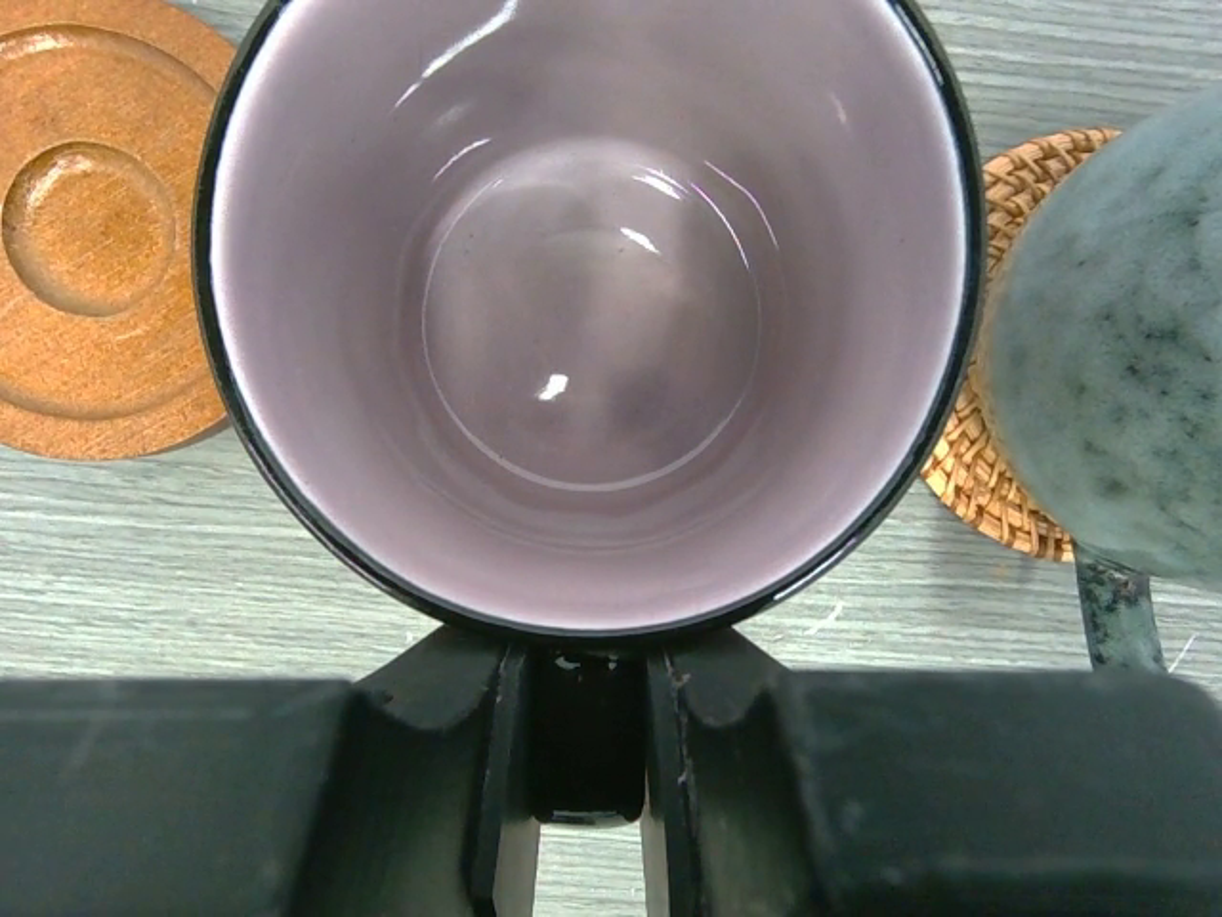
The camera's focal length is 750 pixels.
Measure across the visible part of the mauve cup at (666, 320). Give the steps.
True size ≈ 8.9 cm
Edge pixels: (203, 320), (972, 320)
Apparent size = 972 - 203 = 769 px
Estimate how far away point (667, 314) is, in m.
0.14
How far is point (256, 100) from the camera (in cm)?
8.4
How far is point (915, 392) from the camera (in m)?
0.09
